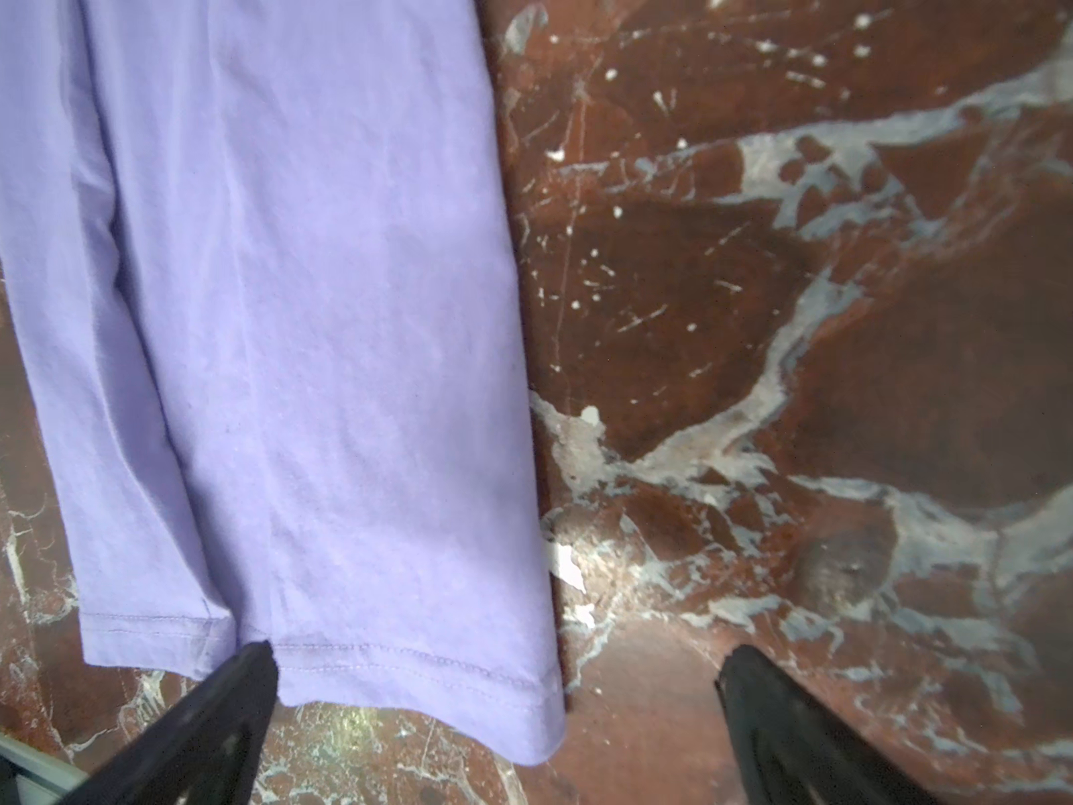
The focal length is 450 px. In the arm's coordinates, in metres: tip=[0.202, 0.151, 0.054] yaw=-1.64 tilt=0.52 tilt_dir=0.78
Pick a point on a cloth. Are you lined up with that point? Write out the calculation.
Cloth: pixel (243, 174)
Spot straight below the gripper: (547, 567)
Gap right in the picture ~ -0.104 m
Gap up in the picture ~ 0.114 m
Picture right, in the arm's axes = (cos(yaw), sin(yaw)) = (cos(-1.64), sin(-1.64)) = (-0.069, -0.998)
Picture up, in the arm's axes = (-sin(yaw), cos(yaw)) = (0.998, -0.069)
Move = gap right * picture right + gap up * picture up = -0.104 * (-0.069, -0.998) + 0.114 * (0.998, -0.069) = (0.121, 0.096) m
Goal = tip + move = (0.202, 0.151) + (0.121, 0.096) = (0.323, 0.247) m
Distance to move = sqrt(0.121**2 + 0.096**2) = 0.154 m
Lined up (within 0.02 m)? 0.154 >= 0.02, so no
